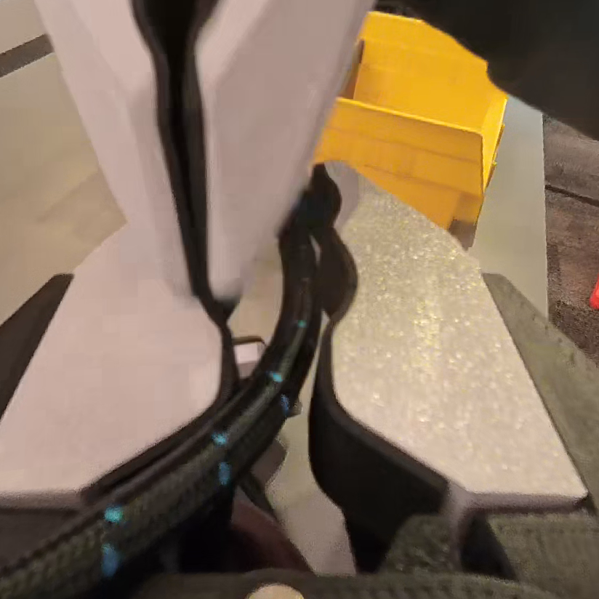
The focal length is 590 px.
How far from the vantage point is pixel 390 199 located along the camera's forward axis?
0.111 metres

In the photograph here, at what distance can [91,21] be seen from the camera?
2.71 inches

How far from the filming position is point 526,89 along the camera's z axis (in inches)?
9.03

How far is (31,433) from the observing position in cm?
7.1

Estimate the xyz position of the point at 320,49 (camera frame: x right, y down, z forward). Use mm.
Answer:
(3, -31, 67)

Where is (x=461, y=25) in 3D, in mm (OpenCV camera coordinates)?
(59, -102, 202)

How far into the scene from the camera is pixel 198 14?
0.085 meters

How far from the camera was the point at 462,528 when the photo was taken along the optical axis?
0.066 metres

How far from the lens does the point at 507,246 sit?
1.514ft

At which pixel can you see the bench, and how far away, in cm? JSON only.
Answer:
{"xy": [3, 200], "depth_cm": 44.3}

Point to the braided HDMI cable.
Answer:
(109, 531)

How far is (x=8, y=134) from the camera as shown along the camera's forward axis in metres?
0.515
